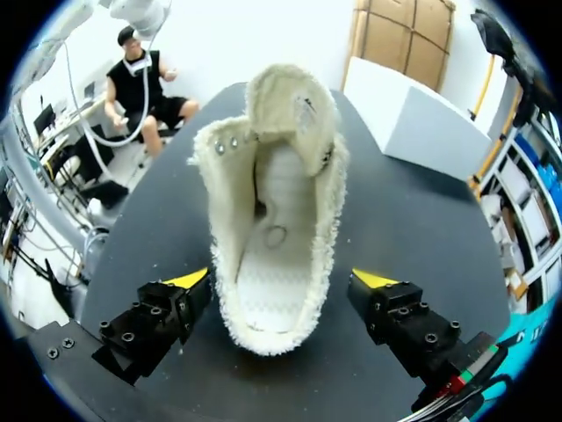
Find the depth of the tongue at (294, 100).

approximately 128 millimeters

Give me the depth of the surface at (275, 339).

approximately 87 millimeters

Could you estimate how far the surface at (233, 146) is from the camera?

approximately 135 millimeters

Estimate depth: the surface at (363, 265).

approximately 164 millimeters

which one closer to camera, the surface at (264, 222) or the surface at (229, 132)?

the surface at (229, 132)

